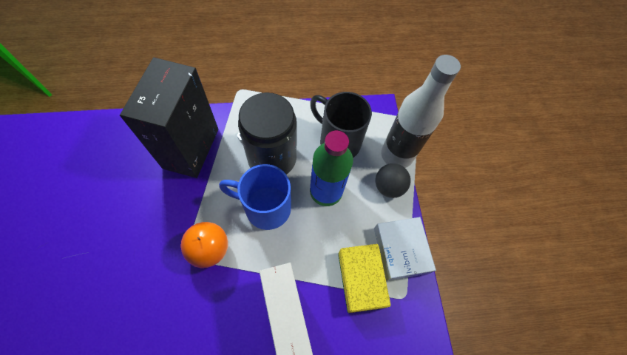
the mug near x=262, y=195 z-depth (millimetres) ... 594
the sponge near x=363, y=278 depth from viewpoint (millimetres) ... 519
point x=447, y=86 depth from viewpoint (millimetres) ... 447
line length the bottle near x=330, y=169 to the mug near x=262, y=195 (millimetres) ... 163
